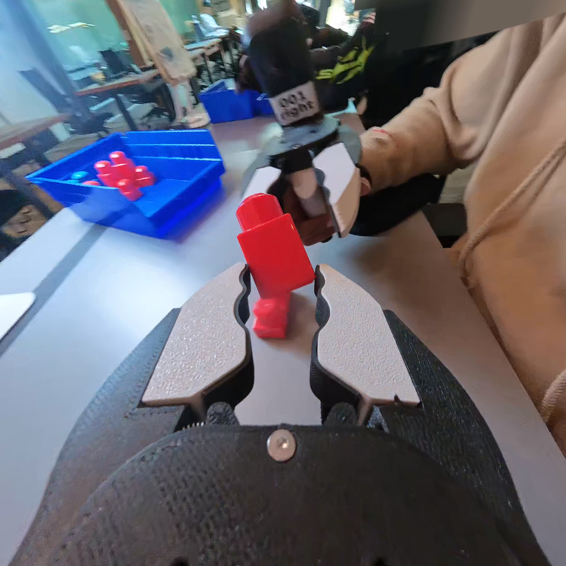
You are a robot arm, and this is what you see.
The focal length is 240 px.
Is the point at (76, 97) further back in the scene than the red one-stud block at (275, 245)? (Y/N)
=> Y.
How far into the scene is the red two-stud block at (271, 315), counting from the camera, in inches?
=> Approx. 9.1 in.
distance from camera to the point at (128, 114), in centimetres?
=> Approx. 266.4 cm.
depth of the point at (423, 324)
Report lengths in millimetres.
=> Approx. 235 mm.
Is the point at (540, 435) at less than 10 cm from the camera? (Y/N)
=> N.
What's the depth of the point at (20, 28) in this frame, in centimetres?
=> Approx. 375.4 cm.
